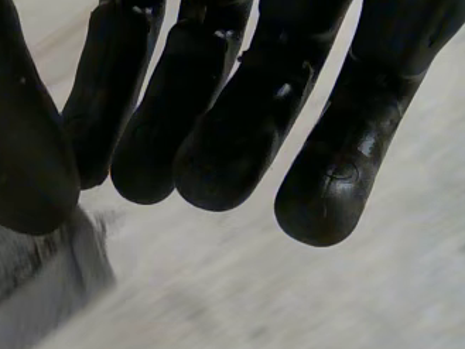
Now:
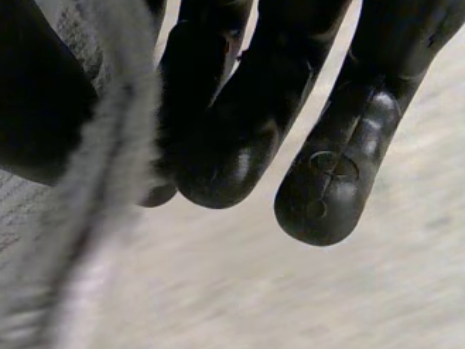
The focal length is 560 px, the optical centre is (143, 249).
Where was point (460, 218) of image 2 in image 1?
[284, 316]
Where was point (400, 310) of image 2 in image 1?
out of view
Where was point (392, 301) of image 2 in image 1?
out of view
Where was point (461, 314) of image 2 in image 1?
out of view
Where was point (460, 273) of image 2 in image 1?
out of view
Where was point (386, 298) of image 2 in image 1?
out of view
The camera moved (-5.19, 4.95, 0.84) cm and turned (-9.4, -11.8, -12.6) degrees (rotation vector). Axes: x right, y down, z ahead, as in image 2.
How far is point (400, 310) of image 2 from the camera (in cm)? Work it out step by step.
In image 1: out of view, so can't triangulate
Estimated depth: about 51.8 cm
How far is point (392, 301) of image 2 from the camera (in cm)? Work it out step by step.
In image 1: out of view, so can't triangulate
Estimated depth: about 51.9 cm
